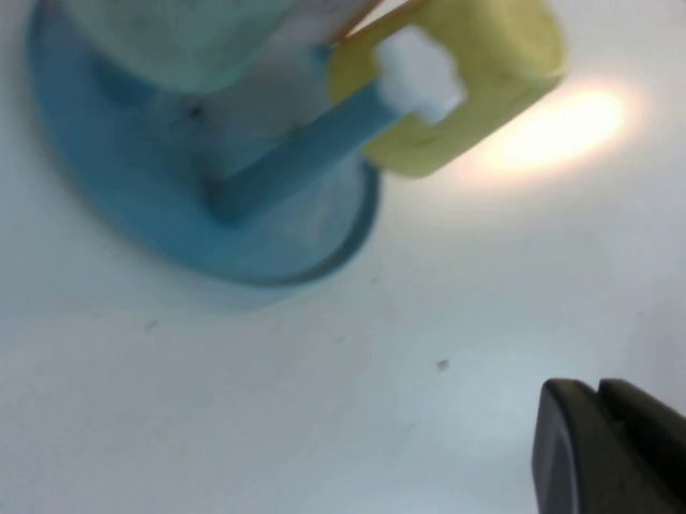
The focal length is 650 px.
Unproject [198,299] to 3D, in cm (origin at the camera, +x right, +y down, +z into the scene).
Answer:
(-6.7, 1.6, 31.1)

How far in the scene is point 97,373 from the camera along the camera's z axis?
271mm

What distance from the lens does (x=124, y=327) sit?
285mm

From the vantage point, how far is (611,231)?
23.72 inches

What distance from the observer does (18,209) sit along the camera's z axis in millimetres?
271

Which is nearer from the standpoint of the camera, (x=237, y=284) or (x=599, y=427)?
(x=599, y=427)

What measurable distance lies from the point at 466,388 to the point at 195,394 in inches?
7.52

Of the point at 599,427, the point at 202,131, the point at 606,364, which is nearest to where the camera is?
the point at 599,427

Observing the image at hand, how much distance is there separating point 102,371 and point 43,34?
0.156 metres

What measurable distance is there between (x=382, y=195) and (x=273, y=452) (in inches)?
6.96

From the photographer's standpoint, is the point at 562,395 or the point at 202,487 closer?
the point at 562,395

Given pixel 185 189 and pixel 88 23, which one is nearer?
pixel 88 23

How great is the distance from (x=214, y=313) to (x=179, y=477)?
7.7cm

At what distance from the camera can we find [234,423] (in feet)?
0.996

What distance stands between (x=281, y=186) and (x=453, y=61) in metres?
0.090

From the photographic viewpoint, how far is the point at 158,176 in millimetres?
312

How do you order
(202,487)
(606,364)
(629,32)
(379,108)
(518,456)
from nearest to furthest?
(379,108) → (202,487) → (518,456) → (606,364) → (629,32)

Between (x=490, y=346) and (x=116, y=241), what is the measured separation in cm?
26.3

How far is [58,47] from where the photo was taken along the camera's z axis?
300 mm

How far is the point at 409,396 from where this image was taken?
38.1 centimetres

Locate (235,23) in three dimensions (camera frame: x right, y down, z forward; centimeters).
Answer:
(-3.7, -8.6, 23.2)

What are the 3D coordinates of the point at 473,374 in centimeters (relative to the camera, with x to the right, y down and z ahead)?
(8.8, 7.1, 42.4)

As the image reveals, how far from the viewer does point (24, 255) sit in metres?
0.267
